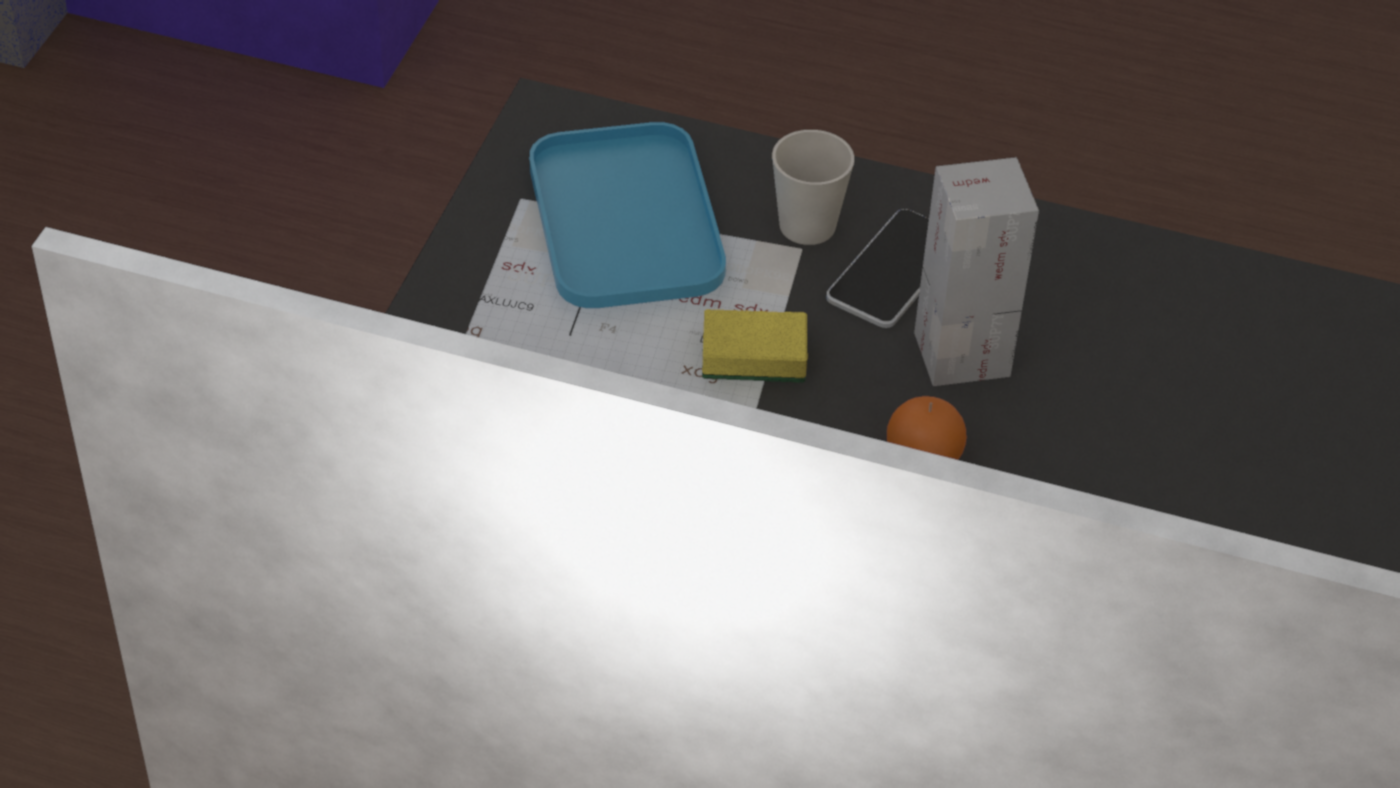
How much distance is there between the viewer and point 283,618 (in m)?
2.004

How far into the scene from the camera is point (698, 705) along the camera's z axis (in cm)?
191.4

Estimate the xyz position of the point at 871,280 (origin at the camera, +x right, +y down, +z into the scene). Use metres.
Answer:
(0.169, -0.112, 2.561)

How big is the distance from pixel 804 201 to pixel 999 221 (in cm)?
28.0

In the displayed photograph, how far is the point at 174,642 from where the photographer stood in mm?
2077

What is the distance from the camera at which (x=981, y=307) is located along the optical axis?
2.408 m

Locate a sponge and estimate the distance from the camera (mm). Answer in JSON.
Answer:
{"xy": [754, 345], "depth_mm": 2460}

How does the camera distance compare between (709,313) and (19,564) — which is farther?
(19,564)

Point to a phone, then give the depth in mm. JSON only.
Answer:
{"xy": [885, 272], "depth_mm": 2569}

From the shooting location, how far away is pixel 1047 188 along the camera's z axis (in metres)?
3.609

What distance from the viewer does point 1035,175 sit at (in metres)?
3.627

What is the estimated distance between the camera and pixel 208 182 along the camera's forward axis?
356.6 cm

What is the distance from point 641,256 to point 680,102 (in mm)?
1164

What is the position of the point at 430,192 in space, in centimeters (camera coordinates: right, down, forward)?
(-37.0, -27.7, 356.6)

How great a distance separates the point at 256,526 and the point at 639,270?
728 millimetres

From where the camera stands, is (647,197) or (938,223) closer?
(938,223)

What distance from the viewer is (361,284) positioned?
3440mm

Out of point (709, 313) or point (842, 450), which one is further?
point (709, 313)

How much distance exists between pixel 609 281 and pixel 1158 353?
0.540 metres
